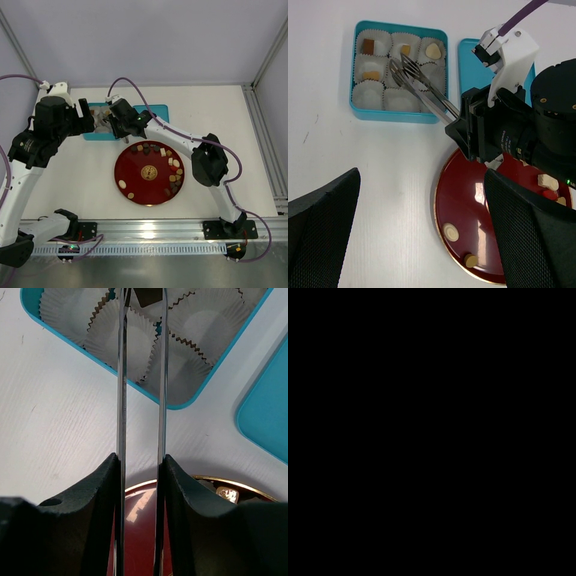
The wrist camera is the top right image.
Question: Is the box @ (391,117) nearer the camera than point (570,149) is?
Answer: No.

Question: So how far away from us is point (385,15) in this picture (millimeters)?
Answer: 520 millimeters.

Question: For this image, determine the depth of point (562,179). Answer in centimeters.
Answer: 22.1 centimeters.

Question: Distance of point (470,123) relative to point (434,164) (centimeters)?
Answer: 22.1 centimeters.

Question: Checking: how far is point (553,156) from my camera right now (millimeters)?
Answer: 218 millimeters.

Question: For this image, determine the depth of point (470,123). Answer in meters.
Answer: 0.275 meters.

